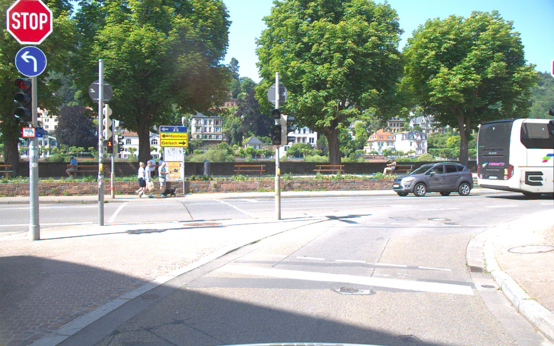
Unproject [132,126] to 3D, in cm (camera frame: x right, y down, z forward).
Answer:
(-933, -263, 2920)

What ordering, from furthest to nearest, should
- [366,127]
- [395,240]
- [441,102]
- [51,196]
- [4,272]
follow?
[441,102] > [366,127] > [51,196] > [395,240] > [4,272]

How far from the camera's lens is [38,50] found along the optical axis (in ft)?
31.4

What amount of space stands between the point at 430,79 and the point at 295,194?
22.2m

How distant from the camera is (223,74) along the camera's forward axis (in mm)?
29621

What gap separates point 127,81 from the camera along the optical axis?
26.4 meters

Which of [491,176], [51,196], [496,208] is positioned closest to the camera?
[496,208]

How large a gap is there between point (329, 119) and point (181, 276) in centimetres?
2567

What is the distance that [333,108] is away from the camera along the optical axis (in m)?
32.9

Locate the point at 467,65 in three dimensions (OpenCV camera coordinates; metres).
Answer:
(14.38, -7.73, 35.97)

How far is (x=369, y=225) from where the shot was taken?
1266cm

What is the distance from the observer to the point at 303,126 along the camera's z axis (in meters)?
34.0

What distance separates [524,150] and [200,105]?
704 inches

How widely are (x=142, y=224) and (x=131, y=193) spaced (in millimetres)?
12821

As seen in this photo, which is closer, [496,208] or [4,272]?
[4,272]

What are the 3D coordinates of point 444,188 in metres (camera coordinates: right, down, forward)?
(8.43, 0.89, 24.13)

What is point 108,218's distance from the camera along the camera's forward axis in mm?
14376

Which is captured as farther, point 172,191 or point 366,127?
point 366,127

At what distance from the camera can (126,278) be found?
21.1 ft

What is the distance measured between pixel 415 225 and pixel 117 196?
16.5 meters

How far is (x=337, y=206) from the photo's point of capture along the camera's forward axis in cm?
1816

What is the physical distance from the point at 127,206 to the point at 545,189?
60.1 ft
